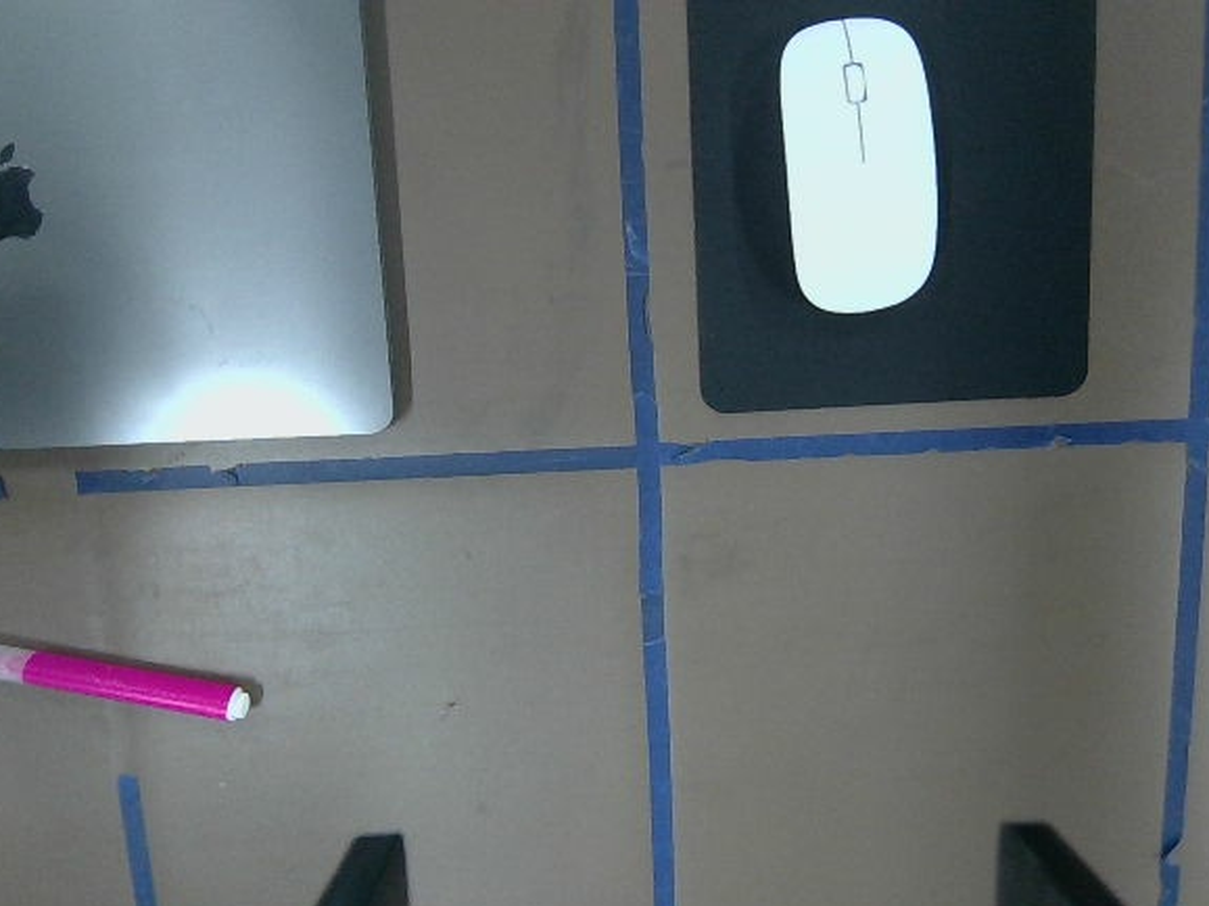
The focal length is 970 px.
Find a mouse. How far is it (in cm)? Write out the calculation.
Pixel: (859, 136)
Edge pixels: (785, 170), (933, 159)
Span in pixels = √((933 − 785)² + (170 − 159)²) = 148 px
Actual span ≈ 5.8 cm
Depth = focal length × actual span ÷ span in pixels = 970 × 5.8 ÷ 148 = 38.0 cm
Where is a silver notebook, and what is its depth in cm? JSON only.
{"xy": [168, 255], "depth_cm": 40.0}
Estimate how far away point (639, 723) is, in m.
0.44
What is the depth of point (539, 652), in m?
0.44
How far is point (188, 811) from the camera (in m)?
0.45
